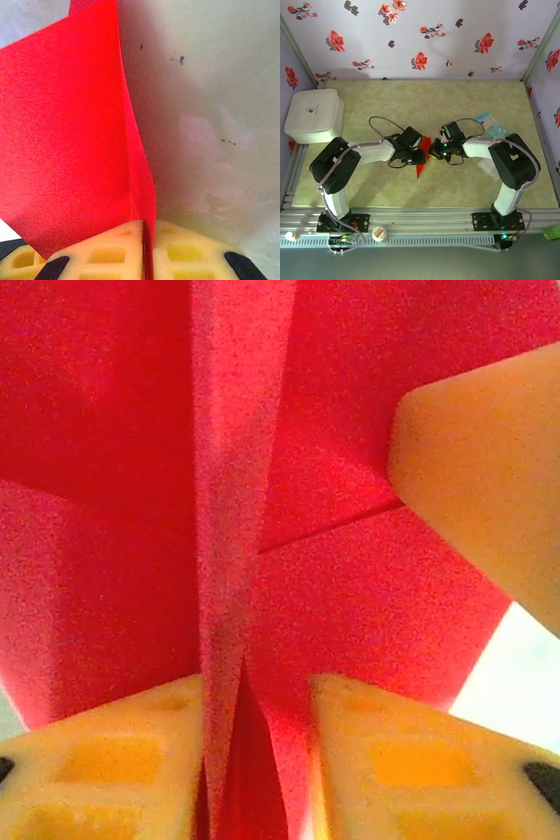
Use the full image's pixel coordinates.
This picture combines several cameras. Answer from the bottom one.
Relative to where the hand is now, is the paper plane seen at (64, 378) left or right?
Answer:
Left.
